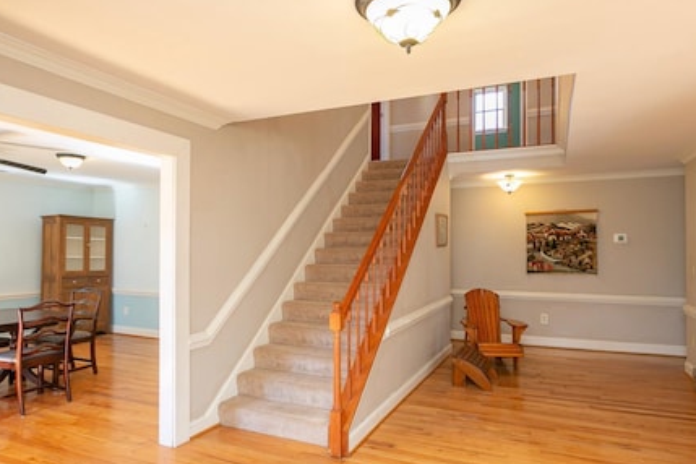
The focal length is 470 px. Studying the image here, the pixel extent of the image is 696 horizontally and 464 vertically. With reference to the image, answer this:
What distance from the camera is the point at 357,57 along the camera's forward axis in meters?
2.57

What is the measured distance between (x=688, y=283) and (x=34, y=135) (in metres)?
6.79

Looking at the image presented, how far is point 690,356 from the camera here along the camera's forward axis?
16.6 ft

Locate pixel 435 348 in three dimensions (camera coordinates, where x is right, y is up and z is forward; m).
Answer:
(1.01, -1.34, 5.39)

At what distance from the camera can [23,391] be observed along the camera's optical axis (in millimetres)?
4033

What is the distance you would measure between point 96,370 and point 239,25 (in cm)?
447

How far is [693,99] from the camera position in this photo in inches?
127

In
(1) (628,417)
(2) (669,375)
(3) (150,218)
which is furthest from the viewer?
(3) (150,218)

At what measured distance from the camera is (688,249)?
512cm

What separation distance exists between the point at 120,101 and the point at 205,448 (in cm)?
237

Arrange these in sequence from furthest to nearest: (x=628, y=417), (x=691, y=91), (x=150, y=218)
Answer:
(x=150, y=218)
(x=628, y=417)
(x=691, y=91)

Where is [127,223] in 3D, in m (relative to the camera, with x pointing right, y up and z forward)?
(-3.61, 0.14, 7.71)

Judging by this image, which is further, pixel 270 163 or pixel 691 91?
pixel 270 163

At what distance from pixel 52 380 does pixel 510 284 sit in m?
5.62

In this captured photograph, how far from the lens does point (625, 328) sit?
6.02 meters

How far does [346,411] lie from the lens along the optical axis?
316 centimetres

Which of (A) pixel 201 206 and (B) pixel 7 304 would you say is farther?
(B) pixel 7 304

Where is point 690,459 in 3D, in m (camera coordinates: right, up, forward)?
(2.21, -1.48, 3.01)

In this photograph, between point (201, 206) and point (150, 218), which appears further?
point (150, 218)

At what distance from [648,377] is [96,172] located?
23.3 ft

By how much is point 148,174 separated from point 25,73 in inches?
166

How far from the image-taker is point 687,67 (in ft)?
8.84

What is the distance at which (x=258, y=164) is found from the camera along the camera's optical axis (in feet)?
13.9
